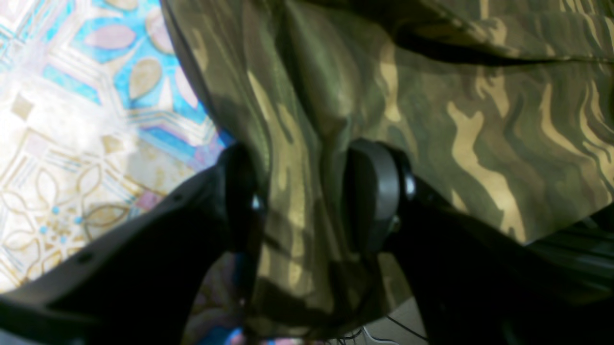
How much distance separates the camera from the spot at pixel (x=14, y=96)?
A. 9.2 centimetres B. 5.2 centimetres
A
